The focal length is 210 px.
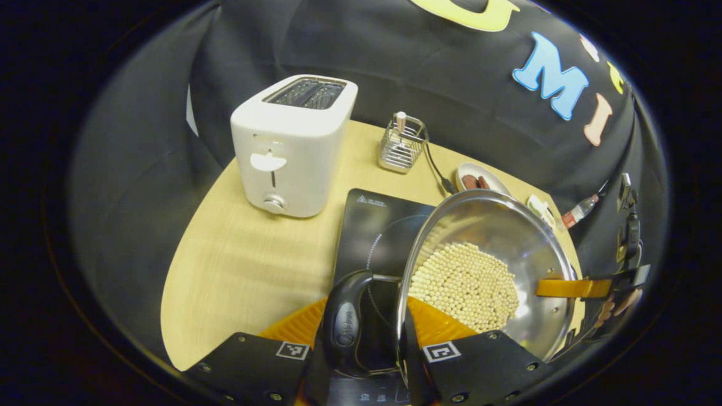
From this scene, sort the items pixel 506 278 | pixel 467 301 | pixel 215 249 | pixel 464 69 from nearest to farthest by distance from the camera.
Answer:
pixel 467 301 < pixel 506 278 < pixel 215 249 < pixel 464 69

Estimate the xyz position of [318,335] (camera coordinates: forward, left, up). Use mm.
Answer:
(82, 23, -78)

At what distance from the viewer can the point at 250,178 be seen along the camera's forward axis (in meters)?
0.22

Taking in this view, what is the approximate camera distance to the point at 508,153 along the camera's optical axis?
59.1 centimetres

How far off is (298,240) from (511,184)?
0.74m

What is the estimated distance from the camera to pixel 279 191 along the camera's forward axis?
0.24m

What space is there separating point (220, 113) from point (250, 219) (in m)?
0.52

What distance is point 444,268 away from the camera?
0.20m

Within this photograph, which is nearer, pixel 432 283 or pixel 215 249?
pixel 432 283

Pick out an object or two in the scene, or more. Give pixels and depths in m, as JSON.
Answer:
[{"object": "induction cooktop", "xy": [379, 222], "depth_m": 0.267}, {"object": "bean-filled steel pot", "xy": [489, 273], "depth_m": 0.205}]

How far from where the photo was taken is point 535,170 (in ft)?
2.06

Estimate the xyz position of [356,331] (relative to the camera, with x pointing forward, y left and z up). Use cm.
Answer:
(8.7, 0.3, -7.8)

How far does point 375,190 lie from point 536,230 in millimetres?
294

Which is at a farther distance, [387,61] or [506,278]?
[387,61]

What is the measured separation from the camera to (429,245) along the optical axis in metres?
0.19

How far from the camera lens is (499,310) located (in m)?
0.17

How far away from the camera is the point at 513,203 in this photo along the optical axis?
203mm

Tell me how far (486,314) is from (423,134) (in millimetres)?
463
